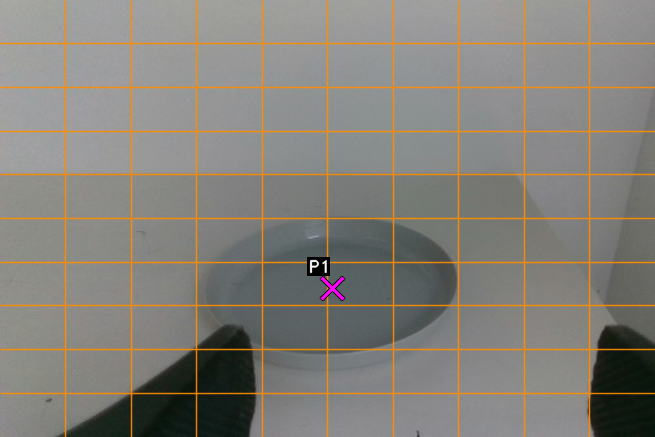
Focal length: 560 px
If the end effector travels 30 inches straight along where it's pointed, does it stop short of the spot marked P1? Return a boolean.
false
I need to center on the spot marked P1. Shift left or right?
left
